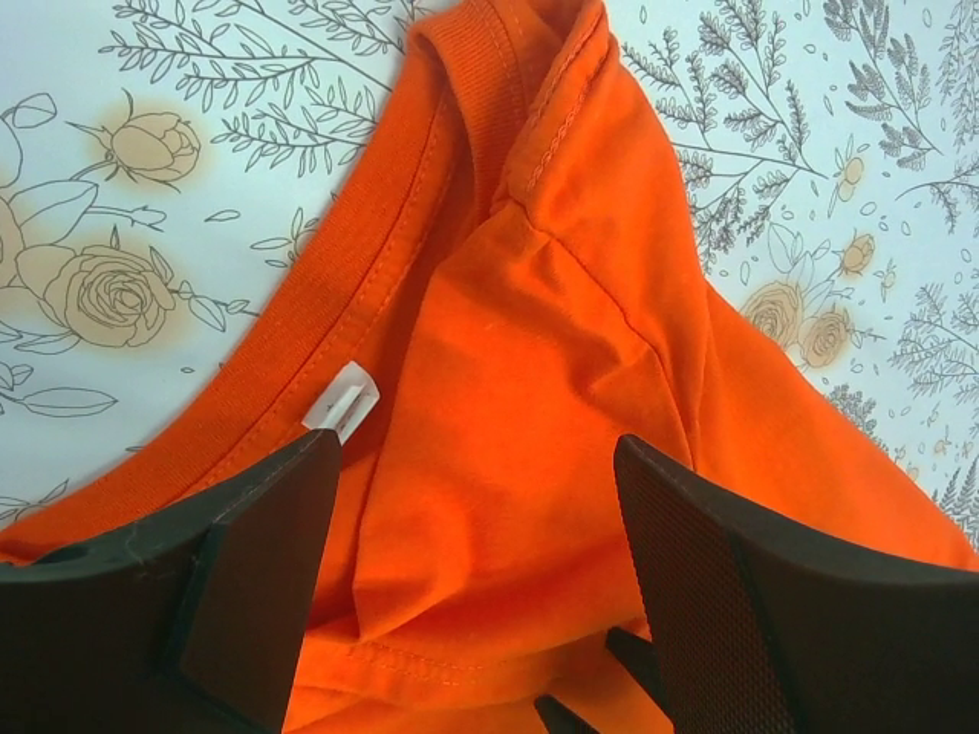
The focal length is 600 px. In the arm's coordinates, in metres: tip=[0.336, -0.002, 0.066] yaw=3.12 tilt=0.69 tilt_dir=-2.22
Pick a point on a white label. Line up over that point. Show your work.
White label: at (340, 404)
Where the gripper would land: (420, 395)
Offset right in the picture ≈ -0.023 m
Offset up in the picture ≈ 0.000 m
Picture right, in the arm's axes = (cos(yaw), sin(yaw)) = (cos(3.12), sin(3.12)) = (-1.000, 0.022)
Picture up, in the arm's axes = (-sin(yaw), cos(yaw)) = (-0.022, -1.000)
Move = offset right × picture right + offset up × picture up = -0.023 × (-1.000, 0.022) + 0.000 × (-0.022, -1.000) = (0.023, -0.001) m
Target = tip + move = (0.336, -0.002) + (0.023, -0.001) = (0.359, -0.003) m
Distance to move = √(0.023² + (-0.001)²) = 0.023 m
Already lined up (within 0.02 m)? 0.023 ≥ 0.02, so no
